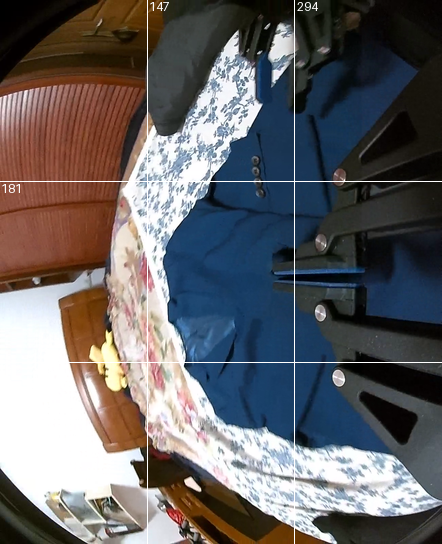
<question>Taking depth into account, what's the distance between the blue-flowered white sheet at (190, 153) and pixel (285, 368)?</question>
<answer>around 0.421 m</answer>
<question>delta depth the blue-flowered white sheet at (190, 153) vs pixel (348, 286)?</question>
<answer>around 0.307 m</answer>
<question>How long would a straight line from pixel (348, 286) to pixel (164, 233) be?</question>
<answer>around 0.503 m</answer>
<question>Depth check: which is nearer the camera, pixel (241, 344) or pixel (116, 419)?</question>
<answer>pixel (241, 344)</answer>
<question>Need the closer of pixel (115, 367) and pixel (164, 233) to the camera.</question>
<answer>pixel (164, 233)</answer>
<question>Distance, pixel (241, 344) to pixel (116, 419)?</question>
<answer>around 1.607 m</answer>
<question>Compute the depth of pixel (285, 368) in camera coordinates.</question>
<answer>around 0.253 m</answer>
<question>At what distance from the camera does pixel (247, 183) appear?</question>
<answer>around 0.262 m</answer>
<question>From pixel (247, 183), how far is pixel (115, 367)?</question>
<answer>around 1.487 m</answer>
